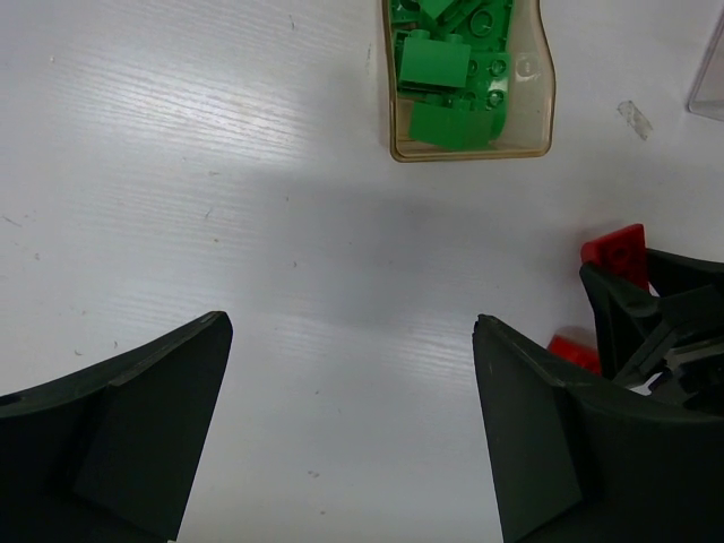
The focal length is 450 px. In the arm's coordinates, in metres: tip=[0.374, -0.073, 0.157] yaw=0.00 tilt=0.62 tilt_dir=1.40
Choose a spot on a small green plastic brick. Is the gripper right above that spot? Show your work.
Small green plastic brick: pixel (433, 62)
Where the gripper would land: (327, 241)
Gap right in the picture ≈ 0.049 m
Gap up in the picture ≈ 0.097 m
Picture right, in the arm's axes = (cos(yaw), sin(yaw)) = (cos(0.00), sin(0.00)) = (1.000, 0.000)
Picture up, in the arm's axes = (-sin(yaw), cos(yaw)) = (0.000, 1.000)
Move = gap right × picture right + gap up × picture up = 0.049 × (1.000, 0.000) + 0.097 × (0.000, 1.000) = (0.049, 0.097) m
Goal = tip + move = (0.374, -0.073) + (0.049, 0.097) = (0.423, 0.024) m
Distance to move = √(0.049² + 0.097²) = 0.109 m
Lined up (within 0.02 m)? 0.109 ≥ 0.02, so no
